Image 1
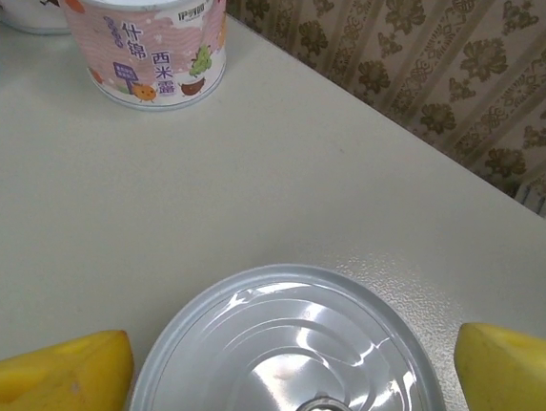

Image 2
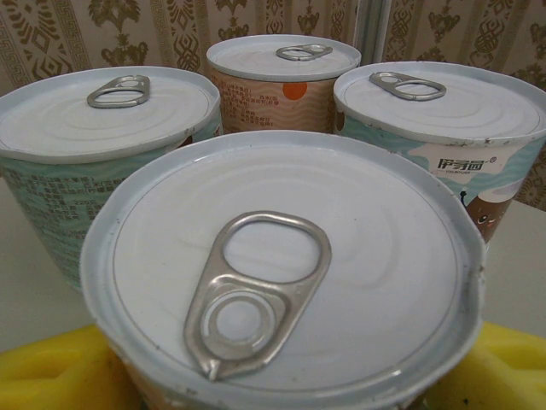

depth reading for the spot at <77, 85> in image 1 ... 19.6 cm.
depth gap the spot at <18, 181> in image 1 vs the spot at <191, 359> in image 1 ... 3.8 cm.
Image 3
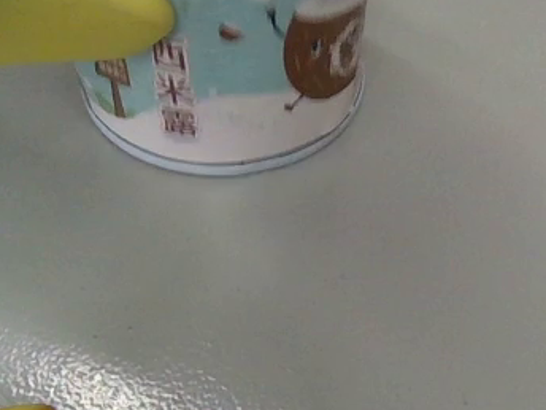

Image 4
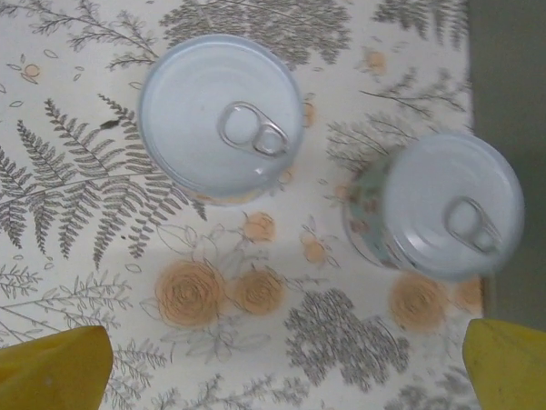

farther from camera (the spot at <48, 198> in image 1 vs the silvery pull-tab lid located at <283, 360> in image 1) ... The spot at <48, 198> in image 1.
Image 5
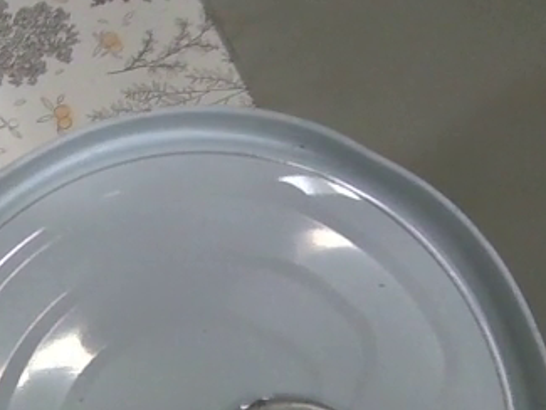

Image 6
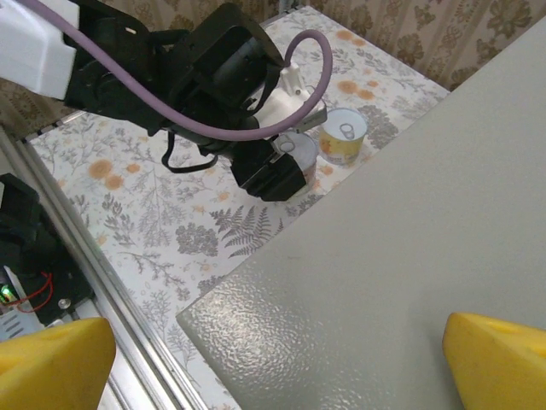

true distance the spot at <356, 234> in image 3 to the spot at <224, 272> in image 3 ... 3.0 cm.
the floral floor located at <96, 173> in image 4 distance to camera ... 21.0 cm.
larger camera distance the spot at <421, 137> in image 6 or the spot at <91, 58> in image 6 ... The spot at <91, 58> in image 6.
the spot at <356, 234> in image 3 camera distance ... 14.1 cm.
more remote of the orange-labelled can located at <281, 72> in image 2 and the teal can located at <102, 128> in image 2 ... The orange-labelled can.
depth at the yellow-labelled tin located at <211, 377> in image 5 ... 6.8 cm.
